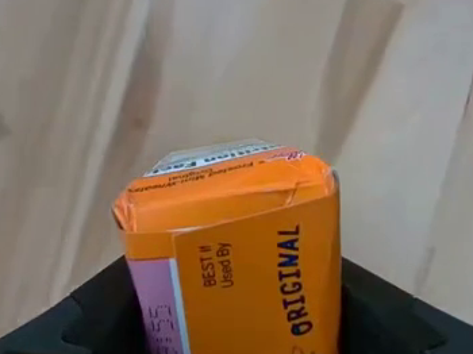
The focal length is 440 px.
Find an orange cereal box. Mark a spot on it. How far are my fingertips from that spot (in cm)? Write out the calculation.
Where the fingertips would meet: at (233, 262), depth ≈ 11.0 cm
Orange cereal box: at (230, 304), depth ≈ 7.2 cm
Ahead = object depth − fingertip depth = 7.2 − 11.0 = -3.8 cm
Right of the fingertips ≈ -0.4 cm
Down from the fingertips ≈ 0.1 cm
Distance = √(ahead² + right² + down²) = √((-3.8)² + (-0.4)² + 0.1²) = 3.8 cm
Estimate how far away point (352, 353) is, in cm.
7.8
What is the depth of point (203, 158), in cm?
8.8
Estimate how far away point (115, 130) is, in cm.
21.1
